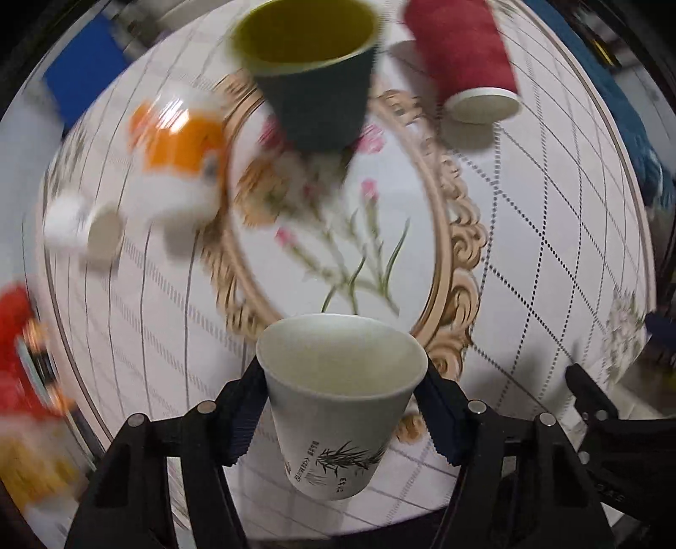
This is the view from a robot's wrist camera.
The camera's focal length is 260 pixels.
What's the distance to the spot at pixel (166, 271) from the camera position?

18.5 centimeters.

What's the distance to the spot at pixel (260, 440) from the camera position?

19.7 centimeters.

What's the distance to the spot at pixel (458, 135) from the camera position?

16.6 centimeters.

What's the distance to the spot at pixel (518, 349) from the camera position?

18.1 centimeters.

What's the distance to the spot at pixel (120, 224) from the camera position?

17.9 centimeters.

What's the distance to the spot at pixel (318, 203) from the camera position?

17.6 centimeters.

